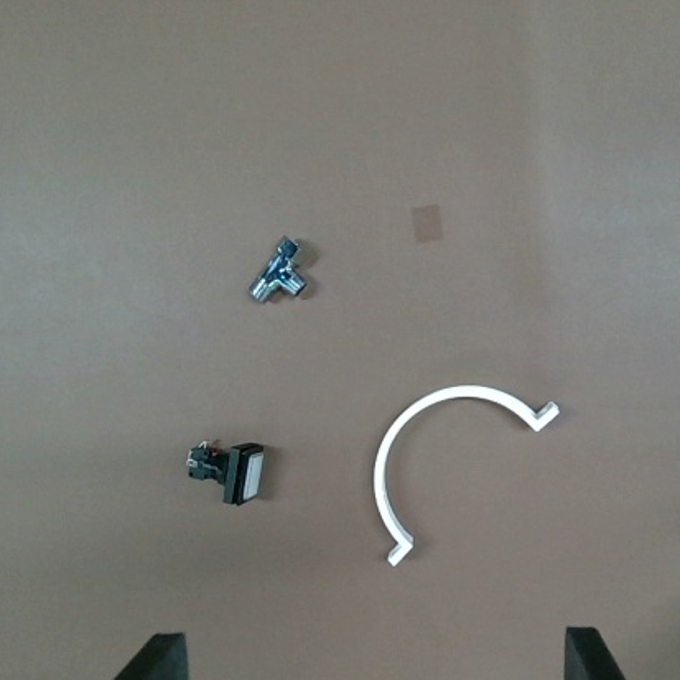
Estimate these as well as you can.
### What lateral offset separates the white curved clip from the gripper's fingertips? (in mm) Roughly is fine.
51 right

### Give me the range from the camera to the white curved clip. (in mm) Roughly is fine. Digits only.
554

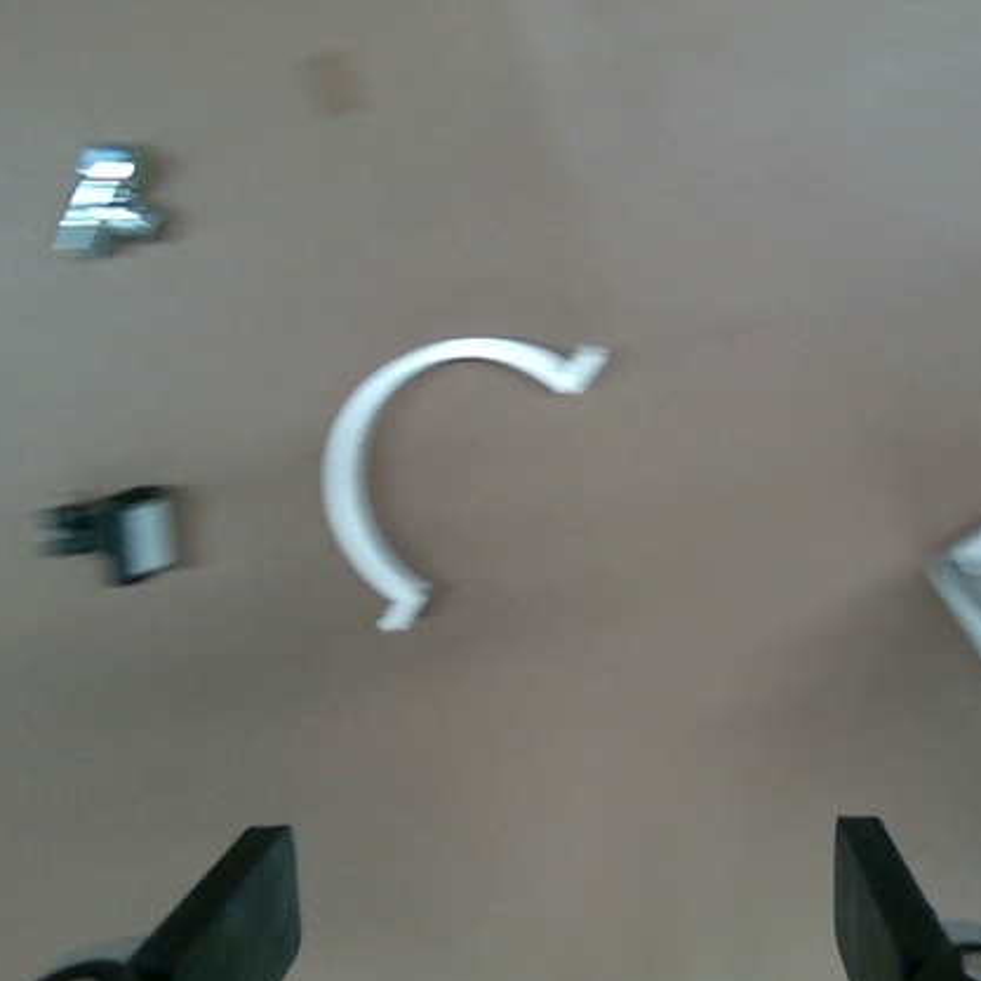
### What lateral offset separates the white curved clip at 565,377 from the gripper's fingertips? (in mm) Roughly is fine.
24 left

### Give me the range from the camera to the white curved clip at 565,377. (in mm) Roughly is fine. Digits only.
495

